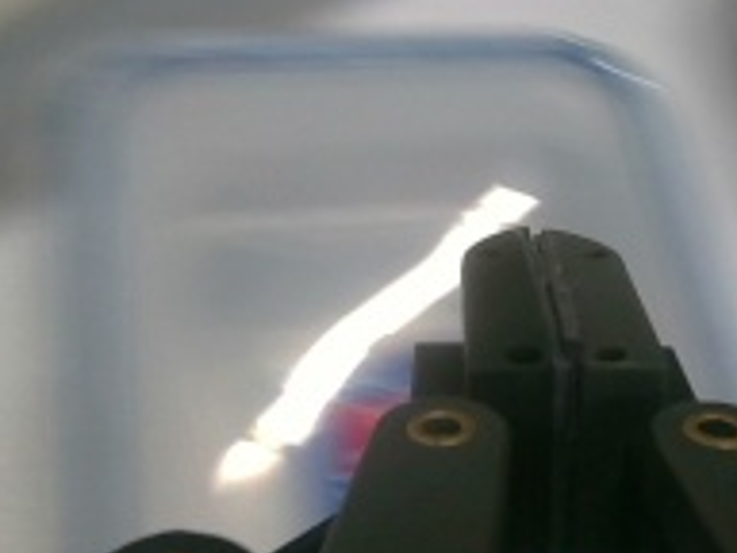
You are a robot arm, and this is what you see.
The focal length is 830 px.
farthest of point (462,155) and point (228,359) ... point (462,155)
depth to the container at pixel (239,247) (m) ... 0.228
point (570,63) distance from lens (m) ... 0.273
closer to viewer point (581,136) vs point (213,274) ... point (213,274)
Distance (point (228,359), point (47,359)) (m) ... 0.042
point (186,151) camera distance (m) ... 0.240
